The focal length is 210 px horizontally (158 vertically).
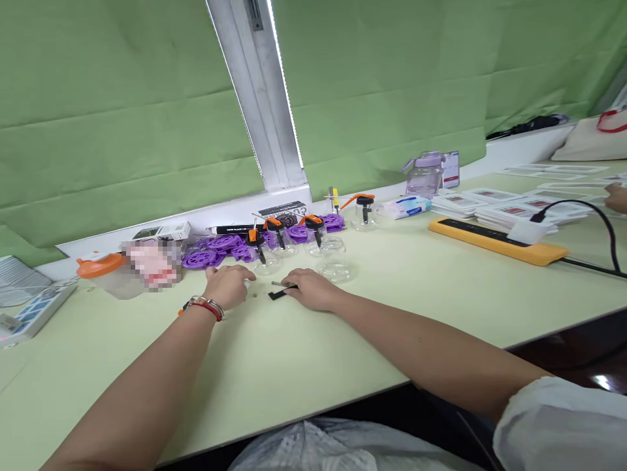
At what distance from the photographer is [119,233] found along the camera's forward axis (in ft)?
1.713

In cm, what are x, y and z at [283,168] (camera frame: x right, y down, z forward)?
(-10.4, -30.3, 70.6)

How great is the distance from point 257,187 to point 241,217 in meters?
0.141

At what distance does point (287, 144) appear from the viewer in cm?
66.3

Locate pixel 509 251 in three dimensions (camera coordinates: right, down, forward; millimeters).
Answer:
(360, 40, 469)

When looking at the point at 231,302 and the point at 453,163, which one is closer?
the point at 231,302

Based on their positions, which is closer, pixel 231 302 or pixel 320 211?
pixel 231 302

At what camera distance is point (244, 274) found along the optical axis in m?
0.357

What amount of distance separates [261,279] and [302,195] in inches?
16.43

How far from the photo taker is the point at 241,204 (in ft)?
2.174

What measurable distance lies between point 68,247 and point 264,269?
629 millimetres

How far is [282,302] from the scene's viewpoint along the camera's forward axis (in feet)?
1.315

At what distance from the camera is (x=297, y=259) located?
0.533 metres

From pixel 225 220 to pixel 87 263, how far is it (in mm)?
373

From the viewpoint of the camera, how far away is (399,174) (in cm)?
80.2

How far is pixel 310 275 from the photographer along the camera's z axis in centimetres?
38.9

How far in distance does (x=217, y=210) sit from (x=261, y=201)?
0.149m

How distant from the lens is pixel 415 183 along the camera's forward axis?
76.7 centimetres

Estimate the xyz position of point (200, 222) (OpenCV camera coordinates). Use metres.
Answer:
(-0.363, -0.058, 0.620)

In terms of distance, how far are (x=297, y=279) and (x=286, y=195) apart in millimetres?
442
